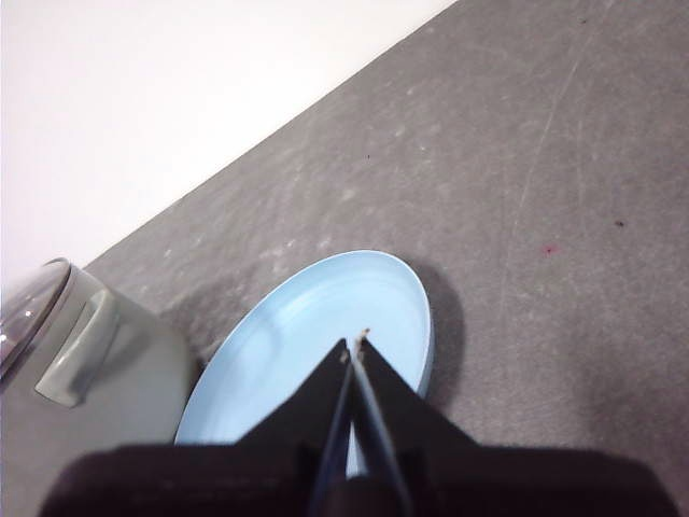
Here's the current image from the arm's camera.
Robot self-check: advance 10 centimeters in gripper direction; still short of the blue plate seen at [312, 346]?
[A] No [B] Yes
B
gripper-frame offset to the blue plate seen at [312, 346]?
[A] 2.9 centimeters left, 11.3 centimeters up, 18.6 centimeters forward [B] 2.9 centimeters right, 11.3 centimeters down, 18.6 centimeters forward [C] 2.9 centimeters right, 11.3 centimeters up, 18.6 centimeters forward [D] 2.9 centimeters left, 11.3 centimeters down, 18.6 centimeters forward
D
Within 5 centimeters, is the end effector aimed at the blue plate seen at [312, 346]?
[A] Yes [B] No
B
